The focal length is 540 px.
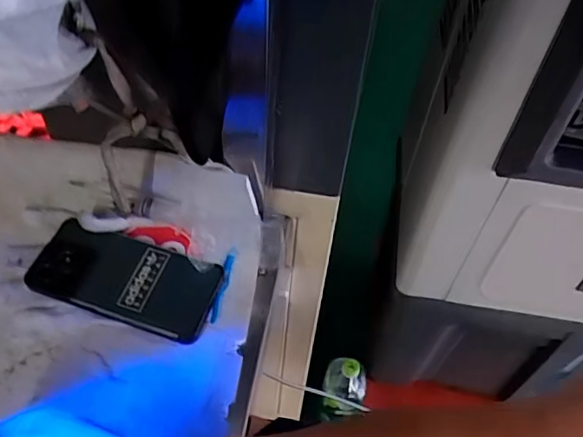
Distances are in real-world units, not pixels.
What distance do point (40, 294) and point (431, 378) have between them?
0.810 meters

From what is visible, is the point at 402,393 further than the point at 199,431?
Yes

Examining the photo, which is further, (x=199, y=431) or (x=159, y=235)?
(x=159, y=235)

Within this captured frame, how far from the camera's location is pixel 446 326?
84.8 cm

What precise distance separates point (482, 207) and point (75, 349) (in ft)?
1.493

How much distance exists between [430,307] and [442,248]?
5.54 inches

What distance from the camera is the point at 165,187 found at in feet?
1.720

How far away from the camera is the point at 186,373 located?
0.455 m

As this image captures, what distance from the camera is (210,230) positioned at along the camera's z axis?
49.0cm

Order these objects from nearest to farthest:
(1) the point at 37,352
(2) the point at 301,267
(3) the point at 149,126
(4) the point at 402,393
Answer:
(3) the point at 149,126 < (1) the point at 37,352 < (2) the point at 301,267 < (4) the point at 402,393

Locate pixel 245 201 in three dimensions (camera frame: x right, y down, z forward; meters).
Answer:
(-0.041, -0.015, 0.482)

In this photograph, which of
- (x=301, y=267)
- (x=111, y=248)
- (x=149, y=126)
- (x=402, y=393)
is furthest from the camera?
(x=402, y=393)

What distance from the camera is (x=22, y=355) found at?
452mm

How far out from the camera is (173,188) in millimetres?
519

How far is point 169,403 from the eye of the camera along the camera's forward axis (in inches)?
17.27

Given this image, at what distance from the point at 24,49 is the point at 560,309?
0.737 meters

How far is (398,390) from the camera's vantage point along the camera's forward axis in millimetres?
1065

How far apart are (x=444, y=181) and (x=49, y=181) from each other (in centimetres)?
42.9

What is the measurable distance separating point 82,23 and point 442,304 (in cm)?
63.2

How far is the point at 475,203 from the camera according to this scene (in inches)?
24.53

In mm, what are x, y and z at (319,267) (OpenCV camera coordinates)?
(34, 59, 657)

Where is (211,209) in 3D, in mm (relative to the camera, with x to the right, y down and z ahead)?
(-74, -8, 502)
